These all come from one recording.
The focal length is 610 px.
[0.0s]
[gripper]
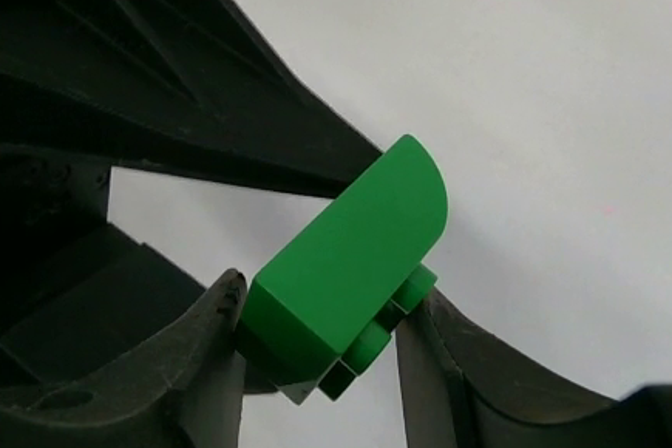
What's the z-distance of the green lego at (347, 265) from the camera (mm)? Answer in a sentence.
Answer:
I'd estimate 105 mm.
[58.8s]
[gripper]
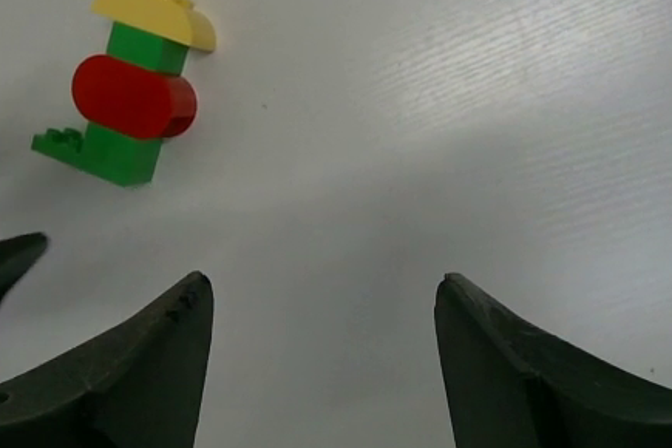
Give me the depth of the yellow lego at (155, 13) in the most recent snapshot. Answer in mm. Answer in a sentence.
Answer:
It's 312 mm away.
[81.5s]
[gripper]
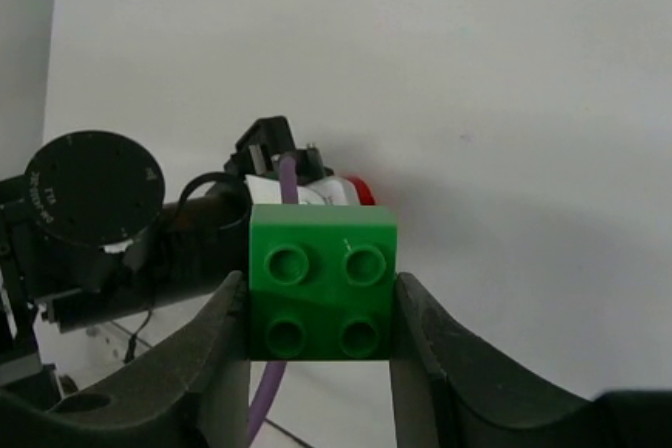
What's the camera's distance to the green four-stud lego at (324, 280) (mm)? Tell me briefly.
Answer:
Approximately 130 mm.
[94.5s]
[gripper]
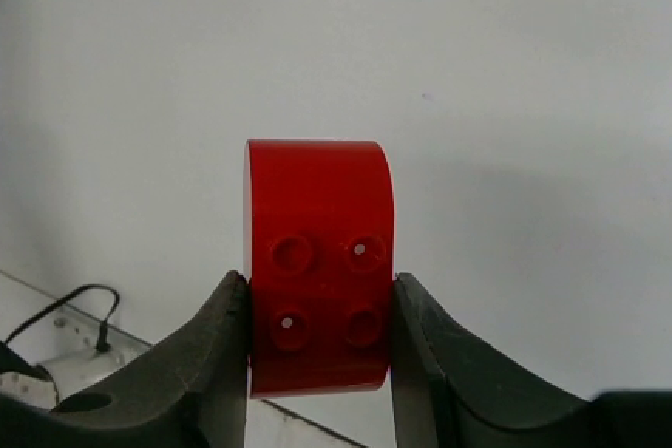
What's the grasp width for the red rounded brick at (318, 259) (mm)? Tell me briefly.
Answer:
Around 31 mm across.
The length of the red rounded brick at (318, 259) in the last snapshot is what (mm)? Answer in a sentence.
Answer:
I'd put the red rounded brick at (318, 259) in the last snapshot at 58 mm.
